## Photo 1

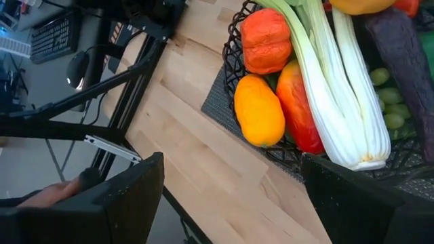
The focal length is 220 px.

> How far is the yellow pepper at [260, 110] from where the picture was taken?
257 millimetres
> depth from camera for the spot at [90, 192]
64 millimetres
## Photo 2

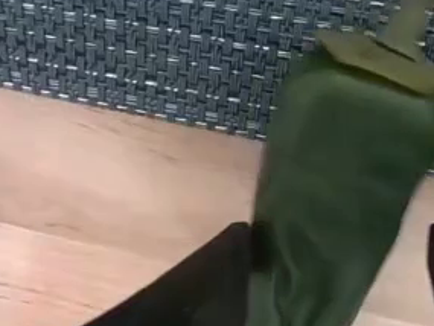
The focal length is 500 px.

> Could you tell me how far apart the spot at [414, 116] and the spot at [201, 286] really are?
61 millimetres
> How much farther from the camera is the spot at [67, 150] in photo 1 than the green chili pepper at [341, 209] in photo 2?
2730 millimetres
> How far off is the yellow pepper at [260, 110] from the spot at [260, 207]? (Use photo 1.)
208 millimetres
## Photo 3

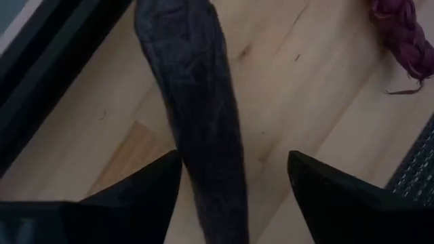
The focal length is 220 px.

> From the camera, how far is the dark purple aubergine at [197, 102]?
95 millimetres
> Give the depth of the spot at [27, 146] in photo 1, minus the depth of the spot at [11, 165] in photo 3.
3699 millimetres
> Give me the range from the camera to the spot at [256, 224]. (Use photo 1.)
385 millimetres
